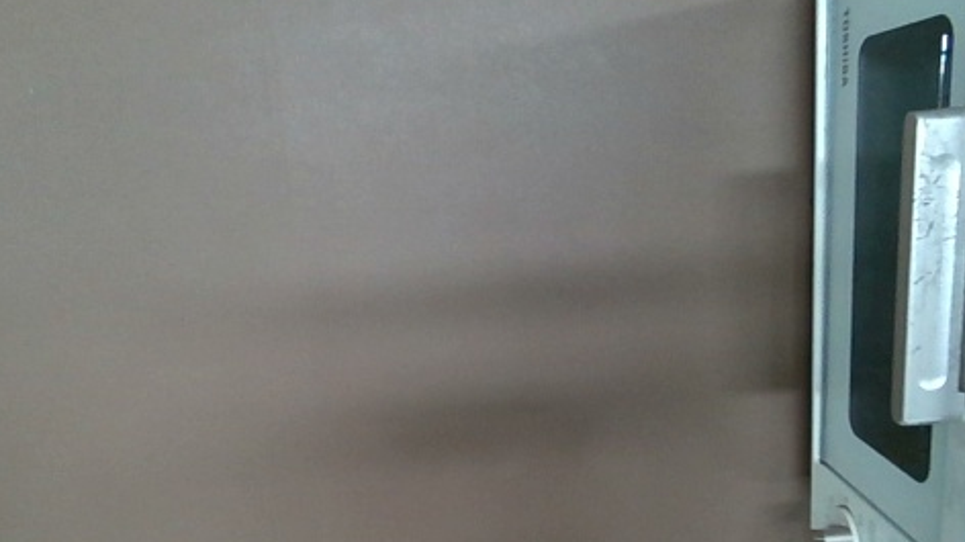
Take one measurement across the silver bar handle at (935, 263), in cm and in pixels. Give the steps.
Physical size ≈ 13.1 cm
Opposite edges: (926, 421), (945, 109)
Size in pixels = √((945 − 926)² + (421 − 109)²) = 313 px
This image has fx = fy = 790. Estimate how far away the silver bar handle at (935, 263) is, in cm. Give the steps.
Distance from the camera = focal length × physical size / size in pixels = 790 × 13.1 / 313 = 33.1 cm
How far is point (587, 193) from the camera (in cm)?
50.4
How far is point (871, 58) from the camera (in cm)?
41.0
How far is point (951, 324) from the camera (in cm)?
33.0
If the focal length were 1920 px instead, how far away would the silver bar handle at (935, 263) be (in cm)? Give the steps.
Distance from the camera = focal length × physical size / size in pixels = 1920 × 13.1 / 313 = 80.4 cm
